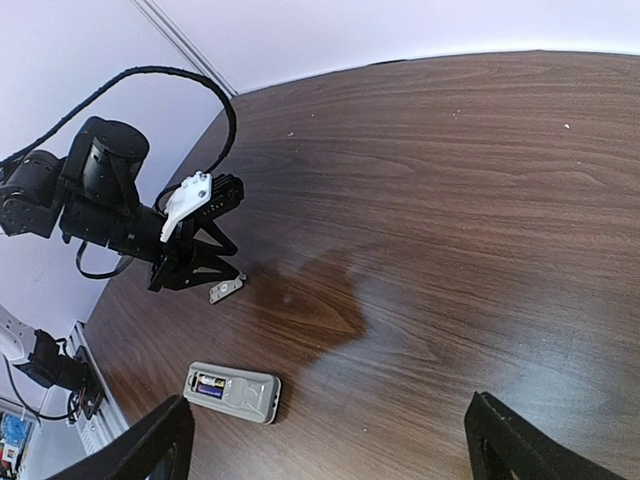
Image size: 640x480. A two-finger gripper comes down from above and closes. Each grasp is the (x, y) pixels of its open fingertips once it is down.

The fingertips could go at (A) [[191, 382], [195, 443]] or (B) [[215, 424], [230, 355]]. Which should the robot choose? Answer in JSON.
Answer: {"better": "B", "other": "slips"}

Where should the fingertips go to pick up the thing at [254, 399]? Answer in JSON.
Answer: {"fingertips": [[224, 421], [238, 361]]}

